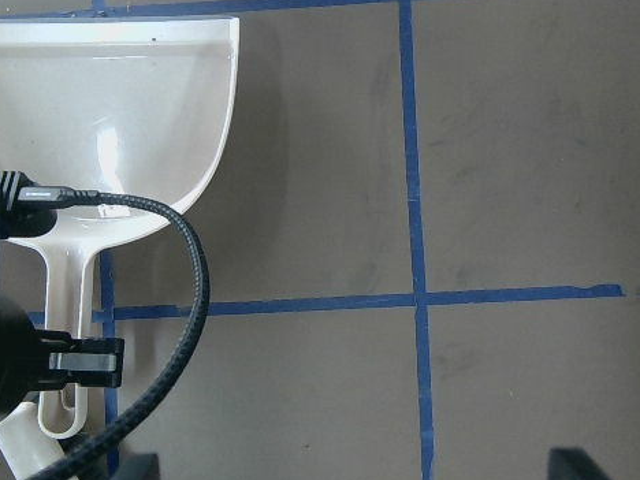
The range from the camera to point (510,460) is 19in.
The depth at point (82,345) is 13in.
The camera sees point (352,402) at a depth of 19in.
In this image, the depth of point (555,69) is roughly 19in.
The distance between the camera and point (517,0) comes out to 19in.
Point (415,479) has a depth from the camera of 19in.
